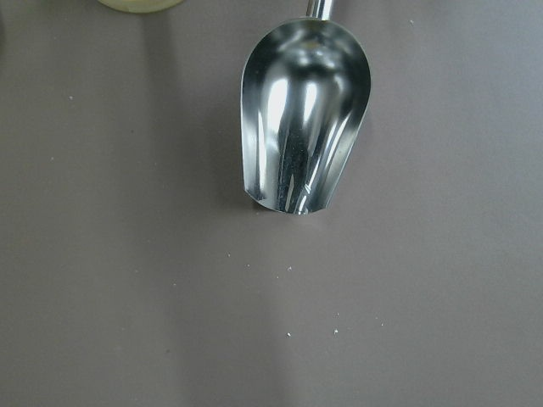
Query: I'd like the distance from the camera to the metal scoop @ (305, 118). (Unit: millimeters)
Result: Maybe 307 mm.
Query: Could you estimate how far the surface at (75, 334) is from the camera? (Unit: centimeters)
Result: Roughly 34.8 cm from the viewpoint.
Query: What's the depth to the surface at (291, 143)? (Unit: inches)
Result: 12.2 in from the camera.
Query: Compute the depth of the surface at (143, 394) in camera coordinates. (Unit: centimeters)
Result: It's about 34.2 cm away.
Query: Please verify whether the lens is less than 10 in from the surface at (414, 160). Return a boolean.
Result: false
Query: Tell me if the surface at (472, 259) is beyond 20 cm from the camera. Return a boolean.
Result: true
